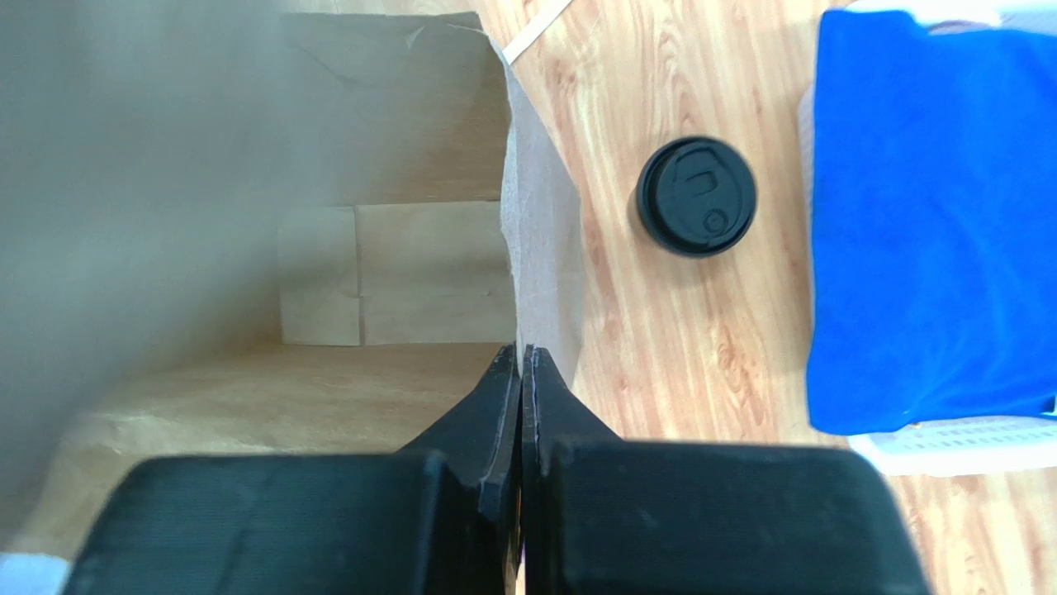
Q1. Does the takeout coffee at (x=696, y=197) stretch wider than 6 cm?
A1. yes

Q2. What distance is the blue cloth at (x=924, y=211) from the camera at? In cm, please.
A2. 35.7 cm

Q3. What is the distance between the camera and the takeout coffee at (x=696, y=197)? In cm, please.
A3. 37.7 cm

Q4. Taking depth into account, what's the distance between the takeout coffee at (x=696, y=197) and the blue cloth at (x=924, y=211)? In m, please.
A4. 0.151 m

